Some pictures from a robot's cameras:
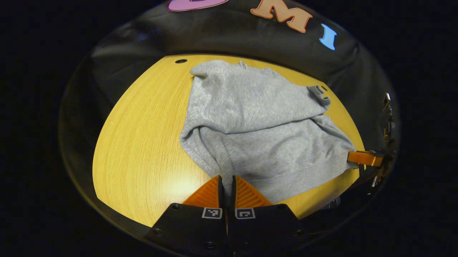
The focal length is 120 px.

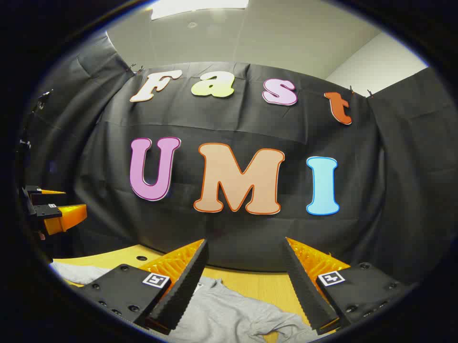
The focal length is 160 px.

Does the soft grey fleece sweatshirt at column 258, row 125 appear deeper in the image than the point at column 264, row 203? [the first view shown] yes
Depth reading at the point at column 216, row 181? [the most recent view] That's 0.650m.
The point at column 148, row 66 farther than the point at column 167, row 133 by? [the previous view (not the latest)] The point at column 148, row 66 sits 0.180m further back.
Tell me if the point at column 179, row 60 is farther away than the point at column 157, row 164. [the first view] yes
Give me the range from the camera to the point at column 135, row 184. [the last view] The camera is 0.607m from the point at column 135, row 184.
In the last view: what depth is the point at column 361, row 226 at Maybe 0.508m.
